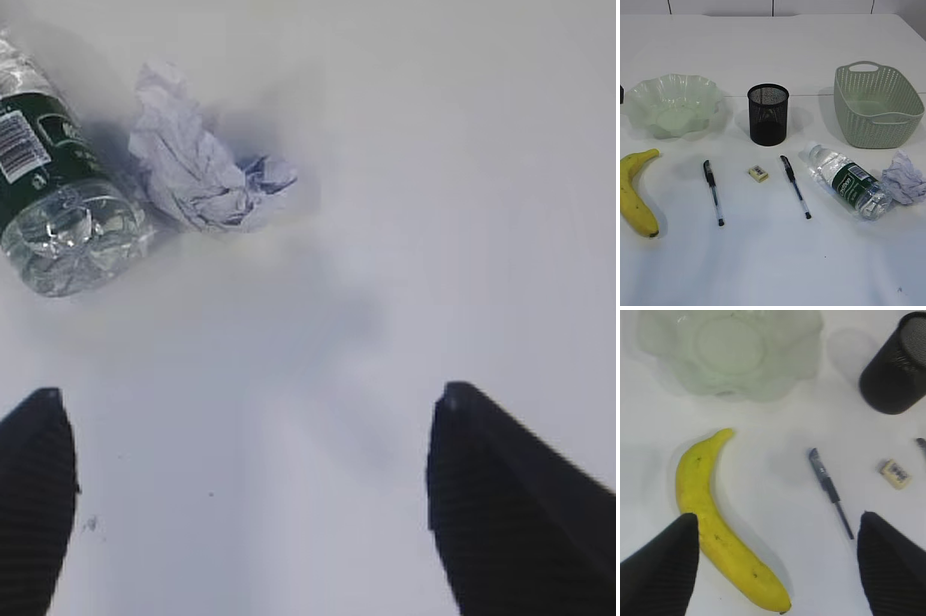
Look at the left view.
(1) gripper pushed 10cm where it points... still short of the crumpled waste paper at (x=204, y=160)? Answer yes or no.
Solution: Yes
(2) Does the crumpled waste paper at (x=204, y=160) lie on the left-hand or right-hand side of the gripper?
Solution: left
